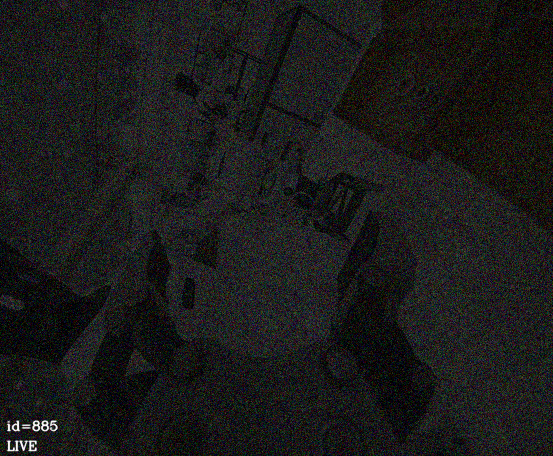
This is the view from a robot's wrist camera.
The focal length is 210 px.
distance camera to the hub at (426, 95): 39 centimetres
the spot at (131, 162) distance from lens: 493 centimetres
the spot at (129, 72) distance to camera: 393 centimetres
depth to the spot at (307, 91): 93 centimetres
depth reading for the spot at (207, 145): 376 centimetres
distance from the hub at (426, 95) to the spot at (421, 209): 24 centimetres
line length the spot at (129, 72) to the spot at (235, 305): 538 centimetres
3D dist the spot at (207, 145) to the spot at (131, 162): 245 centimetres
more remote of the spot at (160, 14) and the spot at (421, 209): the spot at (160, 14)
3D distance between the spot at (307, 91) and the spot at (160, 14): 450 centimetres
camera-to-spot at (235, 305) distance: 43 centimetres
